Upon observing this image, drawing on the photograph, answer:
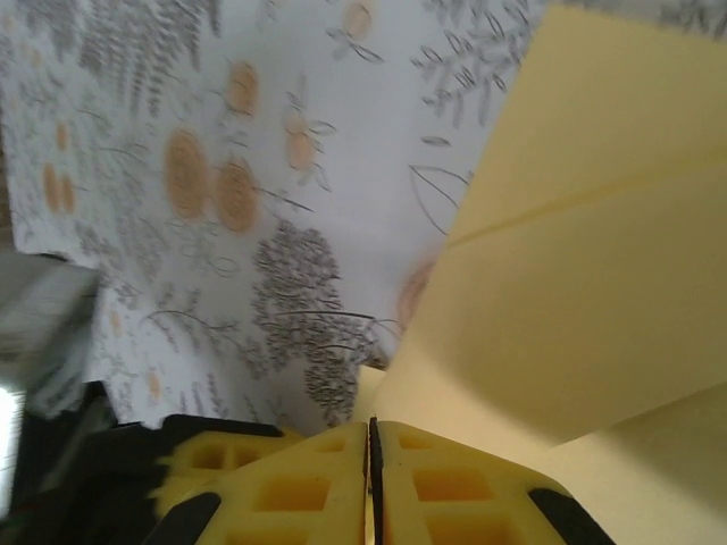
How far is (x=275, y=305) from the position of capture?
6.53 inches

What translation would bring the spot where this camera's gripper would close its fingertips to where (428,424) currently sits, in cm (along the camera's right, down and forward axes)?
(1.6, 0.7, 3.0)

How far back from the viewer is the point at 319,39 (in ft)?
0.431

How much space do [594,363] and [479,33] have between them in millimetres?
77

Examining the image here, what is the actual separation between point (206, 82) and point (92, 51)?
0.125 meters

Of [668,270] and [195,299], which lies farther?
[195,299]

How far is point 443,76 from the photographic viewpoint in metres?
0.107

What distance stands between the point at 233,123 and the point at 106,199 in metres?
0.146

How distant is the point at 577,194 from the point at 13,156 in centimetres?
49.5

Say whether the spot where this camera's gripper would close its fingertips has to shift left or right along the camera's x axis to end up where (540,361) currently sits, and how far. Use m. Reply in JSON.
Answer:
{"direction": "right", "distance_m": 0.038}

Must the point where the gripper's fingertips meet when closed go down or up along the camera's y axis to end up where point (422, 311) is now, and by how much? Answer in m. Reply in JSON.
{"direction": "up", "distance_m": 0.025}

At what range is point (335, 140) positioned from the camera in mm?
133

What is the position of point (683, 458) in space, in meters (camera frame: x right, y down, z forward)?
(0.061, 0.036, 0.085)

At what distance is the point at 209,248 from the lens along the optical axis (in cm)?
19.2

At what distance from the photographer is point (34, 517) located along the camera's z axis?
0.109 metres

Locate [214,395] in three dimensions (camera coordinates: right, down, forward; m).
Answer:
(-0.072, 0.059, 0.209)

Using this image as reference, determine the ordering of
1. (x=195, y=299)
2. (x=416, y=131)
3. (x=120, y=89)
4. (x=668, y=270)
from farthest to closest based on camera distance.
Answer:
(x=120, y=89) > (x=195, y=299) > (x=416, y=131) > (x=668, y=270)

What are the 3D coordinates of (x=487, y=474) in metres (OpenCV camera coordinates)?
(0.019, 0.031, 0.067)

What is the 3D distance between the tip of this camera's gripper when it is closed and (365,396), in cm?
4.8

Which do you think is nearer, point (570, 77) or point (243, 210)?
point (570, 77)

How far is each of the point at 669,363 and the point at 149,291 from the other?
238 millimetres

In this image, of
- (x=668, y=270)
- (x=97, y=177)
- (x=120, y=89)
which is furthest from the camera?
(x=97, y=177)

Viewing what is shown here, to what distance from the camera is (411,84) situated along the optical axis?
4.44 inches

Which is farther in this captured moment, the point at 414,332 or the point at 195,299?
the point at 195,299

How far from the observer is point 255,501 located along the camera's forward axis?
0.061 meters

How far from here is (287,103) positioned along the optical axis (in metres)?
0.145

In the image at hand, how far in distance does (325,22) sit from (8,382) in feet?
0.389
